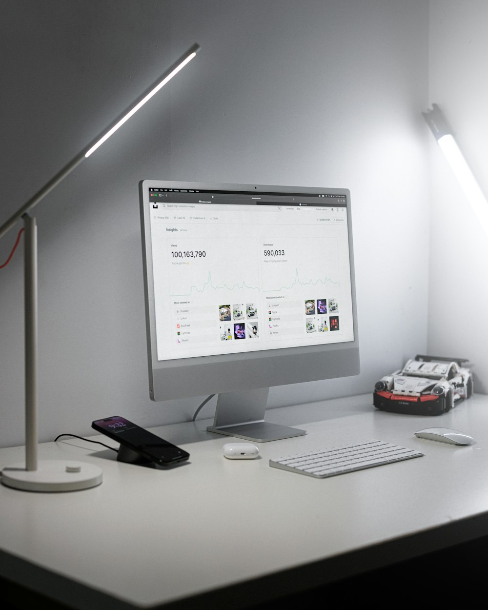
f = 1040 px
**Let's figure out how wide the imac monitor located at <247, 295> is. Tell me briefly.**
Probably around 45 centimeters.

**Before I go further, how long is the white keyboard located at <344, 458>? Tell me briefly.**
It measures roughly 24 centimeters.

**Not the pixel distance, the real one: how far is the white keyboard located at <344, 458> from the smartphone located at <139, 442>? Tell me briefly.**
About 33 centimeters, straight-line.

